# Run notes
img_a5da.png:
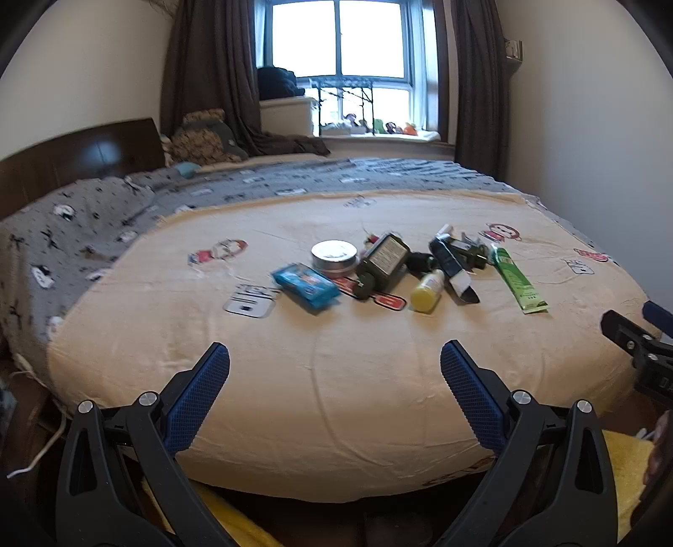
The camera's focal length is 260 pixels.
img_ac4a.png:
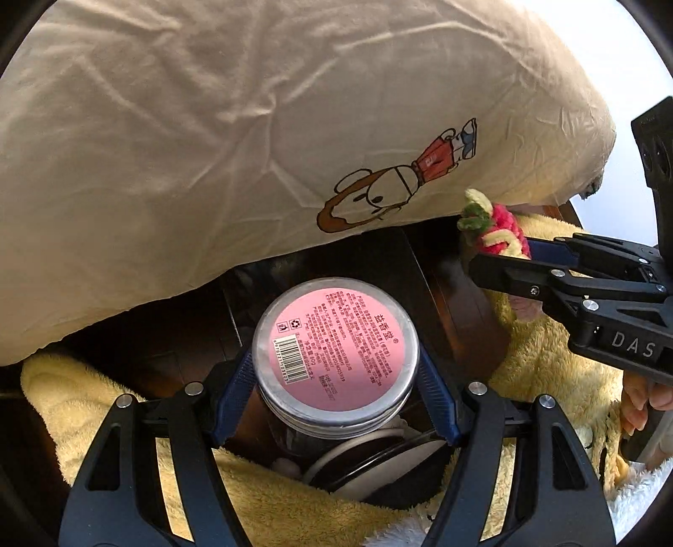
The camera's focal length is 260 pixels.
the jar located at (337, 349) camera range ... 9.1 cm
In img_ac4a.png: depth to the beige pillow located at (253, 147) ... 8.5 cm
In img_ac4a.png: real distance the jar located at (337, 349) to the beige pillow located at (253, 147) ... 8.1 cm
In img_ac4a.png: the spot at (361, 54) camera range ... 6.5 cm
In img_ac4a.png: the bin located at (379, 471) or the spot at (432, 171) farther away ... The bin located at (379, 471)
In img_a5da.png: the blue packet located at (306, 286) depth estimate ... 30.6 cm
